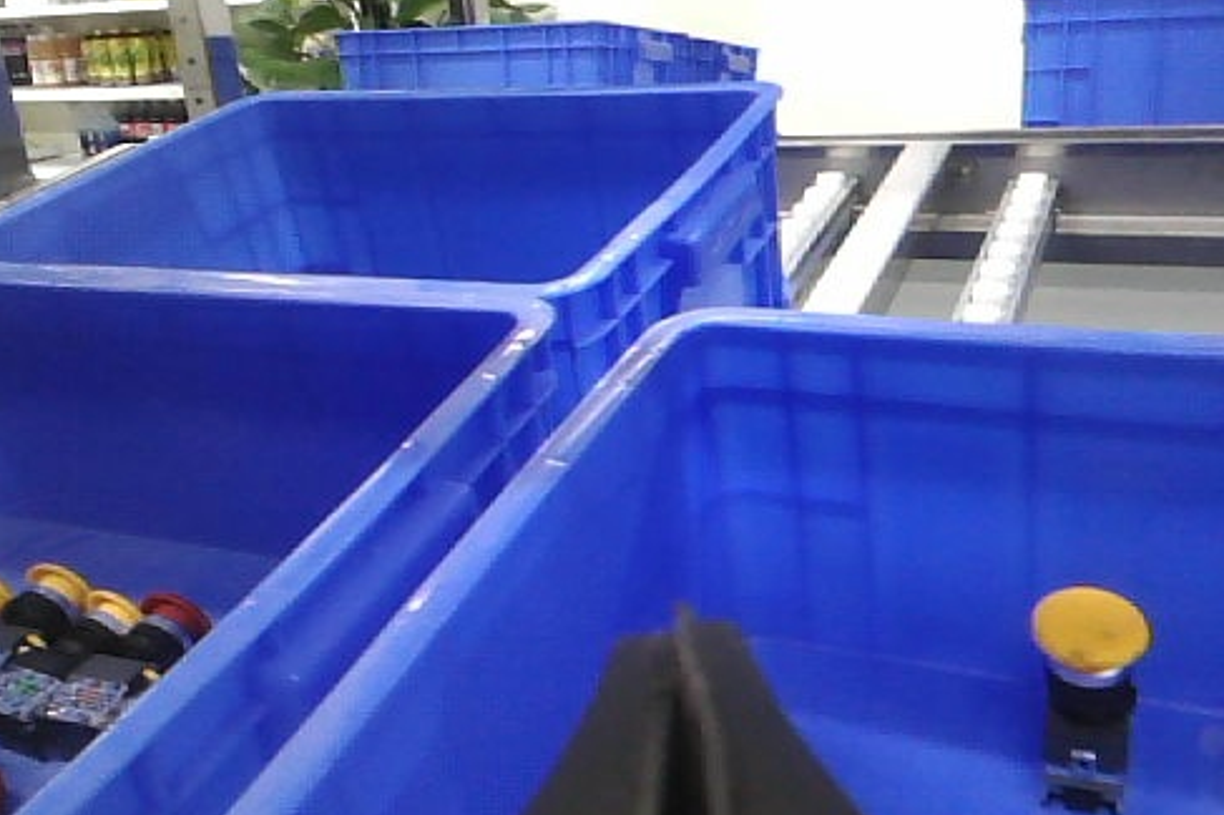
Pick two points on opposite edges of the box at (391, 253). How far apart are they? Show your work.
Real span ≈ 45.1 cm
Edge pixels: (44, 262), (775, 244)
Apparent span = √((775 − 44)² + (262 − 244)²) = 731 px
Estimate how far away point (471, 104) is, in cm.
86.2
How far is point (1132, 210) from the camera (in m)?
1.08
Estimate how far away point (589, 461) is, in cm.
42.6
